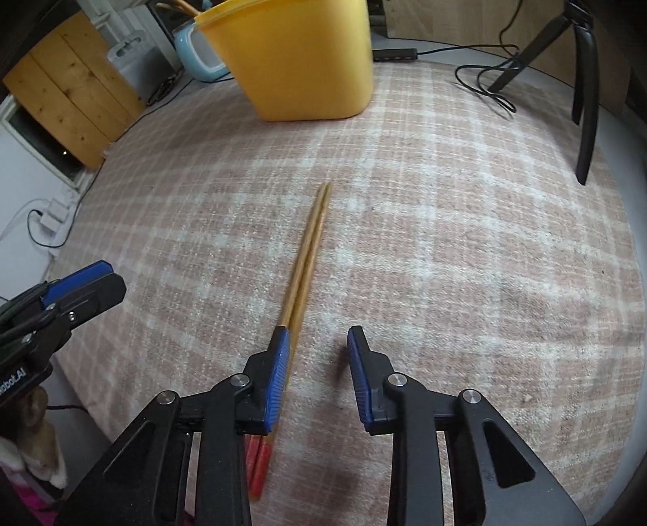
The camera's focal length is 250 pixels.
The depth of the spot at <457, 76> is 7 in.
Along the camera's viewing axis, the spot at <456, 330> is 5 in out.
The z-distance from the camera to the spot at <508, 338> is 4 in.
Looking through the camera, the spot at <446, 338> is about 5 in away.
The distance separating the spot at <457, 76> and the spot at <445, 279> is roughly 10 in.
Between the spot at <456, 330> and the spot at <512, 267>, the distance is 2 in.
